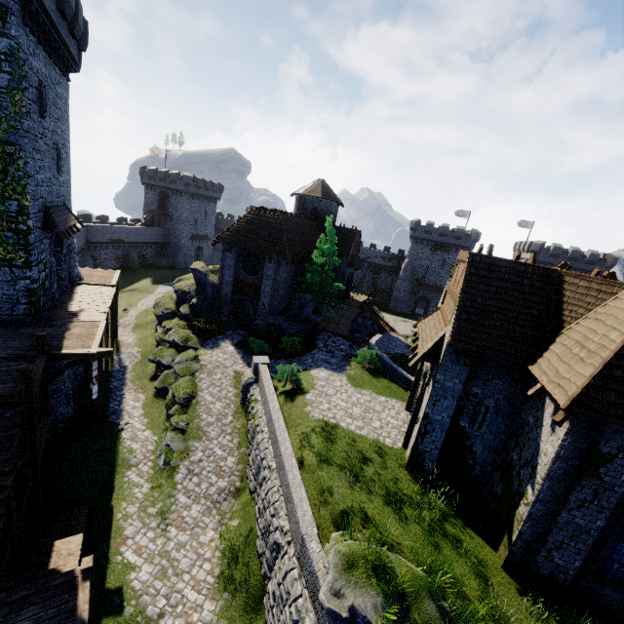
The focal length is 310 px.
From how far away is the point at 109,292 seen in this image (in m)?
22.6

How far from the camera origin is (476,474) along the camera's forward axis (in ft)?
40.6

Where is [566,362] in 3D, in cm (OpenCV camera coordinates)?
(739, 146, 905)

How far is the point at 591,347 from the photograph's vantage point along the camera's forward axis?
8766 mm

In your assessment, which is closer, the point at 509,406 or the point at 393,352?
the point at 509,406

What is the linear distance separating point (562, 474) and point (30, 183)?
23386mm

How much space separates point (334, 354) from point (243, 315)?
1109cm

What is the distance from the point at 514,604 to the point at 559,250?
185ft

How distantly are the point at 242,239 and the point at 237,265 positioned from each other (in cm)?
238

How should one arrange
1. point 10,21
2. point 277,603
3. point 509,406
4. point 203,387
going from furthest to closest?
1. point 203,387
2. point 10,21
3. point 509,406
4. point 277,603

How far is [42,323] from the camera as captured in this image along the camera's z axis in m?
16.0

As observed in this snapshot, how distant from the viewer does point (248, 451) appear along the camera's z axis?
1652 centimetres

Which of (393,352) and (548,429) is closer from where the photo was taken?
(548,429)

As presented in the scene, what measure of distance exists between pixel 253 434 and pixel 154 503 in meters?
5.20

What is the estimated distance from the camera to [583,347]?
9.04 m

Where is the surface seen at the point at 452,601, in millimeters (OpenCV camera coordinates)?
(3867, 7934, 8562)

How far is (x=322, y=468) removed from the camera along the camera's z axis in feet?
40.8

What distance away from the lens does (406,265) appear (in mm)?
58156

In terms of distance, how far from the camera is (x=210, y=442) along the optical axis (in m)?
17.3

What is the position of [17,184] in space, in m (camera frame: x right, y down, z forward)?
(-13.15, -5.67, 13.91)

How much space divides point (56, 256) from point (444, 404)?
968 inches

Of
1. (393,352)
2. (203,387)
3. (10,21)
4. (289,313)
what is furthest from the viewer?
(393,352)
